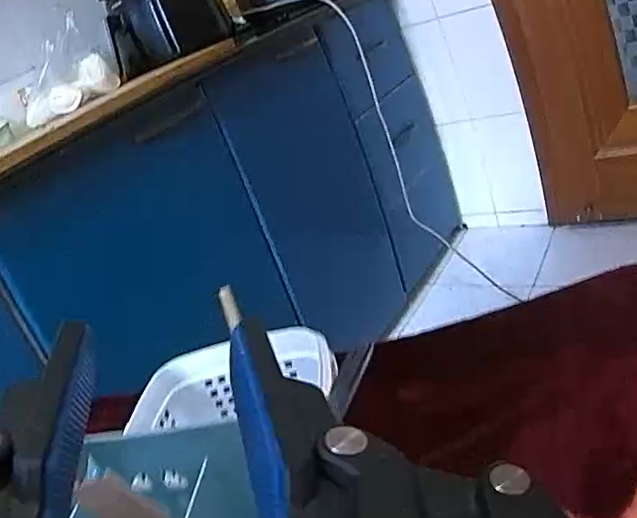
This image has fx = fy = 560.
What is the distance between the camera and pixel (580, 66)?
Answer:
Pixel (580, 66) lies at roughly 1.24m from the camera.
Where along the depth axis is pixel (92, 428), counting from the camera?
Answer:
The range from the camera to pixel (92, 428) is 0.49m.
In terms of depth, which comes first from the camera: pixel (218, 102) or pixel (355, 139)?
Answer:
Measured from the camera, the closer of pixel (218, 102) and pixel (355, 139) is pixel (218, 102).
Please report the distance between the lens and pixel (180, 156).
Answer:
Pixel (180, 156) is at a depth of 0.89m.
